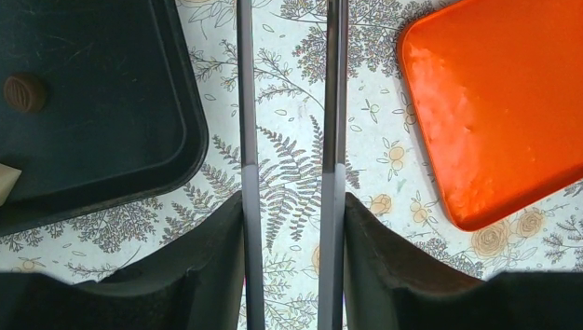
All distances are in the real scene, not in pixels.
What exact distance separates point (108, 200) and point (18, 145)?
0.070m

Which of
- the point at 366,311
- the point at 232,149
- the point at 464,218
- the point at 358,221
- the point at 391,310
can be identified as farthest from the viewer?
the point at 464,218

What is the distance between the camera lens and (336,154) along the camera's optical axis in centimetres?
12.4

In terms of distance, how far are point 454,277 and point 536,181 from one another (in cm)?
33.5

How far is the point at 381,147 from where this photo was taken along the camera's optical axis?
0.316 metres

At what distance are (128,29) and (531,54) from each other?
30.7 centimetres

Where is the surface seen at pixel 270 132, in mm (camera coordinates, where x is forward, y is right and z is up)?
(294, -15, 24)

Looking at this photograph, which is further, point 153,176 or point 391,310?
point 153,176

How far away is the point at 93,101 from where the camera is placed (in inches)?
10.40

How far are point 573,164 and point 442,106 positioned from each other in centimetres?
15.0

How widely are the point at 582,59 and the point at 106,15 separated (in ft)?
1.227

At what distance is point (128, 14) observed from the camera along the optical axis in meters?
0.255

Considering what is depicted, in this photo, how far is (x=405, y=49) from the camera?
0.965ft

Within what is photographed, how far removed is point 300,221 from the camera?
31.7cm

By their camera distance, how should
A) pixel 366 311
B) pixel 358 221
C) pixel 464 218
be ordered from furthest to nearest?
pixel 464 218
pixel 358 221
pixel 366 311

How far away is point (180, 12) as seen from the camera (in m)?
0.261

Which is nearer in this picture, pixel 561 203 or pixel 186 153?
pixel 186 153

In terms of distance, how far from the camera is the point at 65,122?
0.264m

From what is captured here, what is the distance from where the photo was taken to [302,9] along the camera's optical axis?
276mm

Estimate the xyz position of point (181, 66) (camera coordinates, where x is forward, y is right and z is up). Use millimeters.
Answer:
(248, -68, 61)

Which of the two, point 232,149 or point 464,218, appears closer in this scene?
point 232,149

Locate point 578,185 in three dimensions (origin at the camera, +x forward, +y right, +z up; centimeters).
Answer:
(36.7, 27.0, -1.9)

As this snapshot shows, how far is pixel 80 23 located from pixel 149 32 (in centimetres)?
4.1
